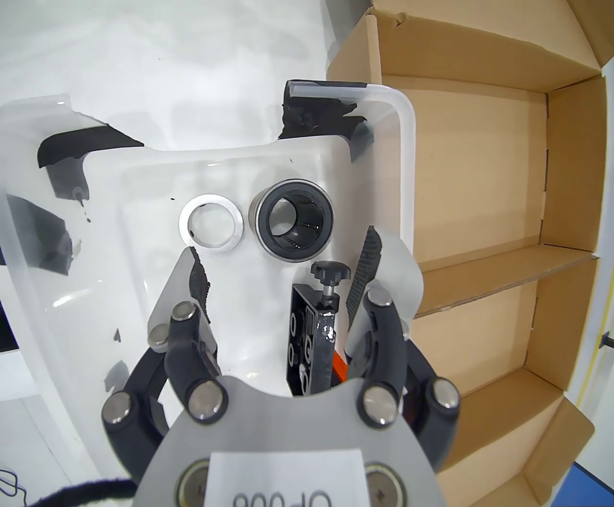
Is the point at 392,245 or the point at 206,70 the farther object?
the point at 206,70

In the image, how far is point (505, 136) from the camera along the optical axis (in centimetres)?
25.8

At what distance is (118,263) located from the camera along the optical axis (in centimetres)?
18.4

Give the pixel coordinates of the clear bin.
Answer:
(405, 143)

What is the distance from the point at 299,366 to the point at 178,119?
227mm

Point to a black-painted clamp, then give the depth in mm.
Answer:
(312,332), 177 mm

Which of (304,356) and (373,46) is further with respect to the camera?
(304,356)

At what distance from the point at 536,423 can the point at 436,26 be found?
19.30 inches

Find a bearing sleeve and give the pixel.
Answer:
[293, 218]

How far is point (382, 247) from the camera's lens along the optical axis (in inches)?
3.94

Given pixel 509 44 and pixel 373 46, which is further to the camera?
pixel 509 44

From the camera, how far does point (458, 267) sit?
258 millimetres

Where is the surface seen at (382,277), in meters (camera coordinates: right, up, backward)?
(0.034, -0.014, -0.093)

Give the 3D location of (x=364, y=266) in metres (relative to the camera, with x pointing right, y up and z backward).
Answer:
(0.031, -0.011, -0.109)

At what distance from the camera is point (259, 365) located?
22.7 centimetres

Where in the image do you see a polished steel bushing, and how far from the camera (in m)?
(328, 211), 0.145 m

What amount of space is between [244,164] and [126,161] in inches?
3.49

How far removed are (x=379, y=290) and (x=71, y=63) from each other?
10.05 inches

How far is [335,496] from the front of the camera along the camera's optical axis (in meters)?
0.042

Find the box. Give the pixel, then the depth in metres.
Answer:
(480,191), 0.261 metres

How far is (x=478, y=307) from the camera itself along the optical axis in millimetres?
292

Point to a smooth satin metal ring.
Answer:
[210,243]

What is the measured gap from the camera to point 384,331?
76mm
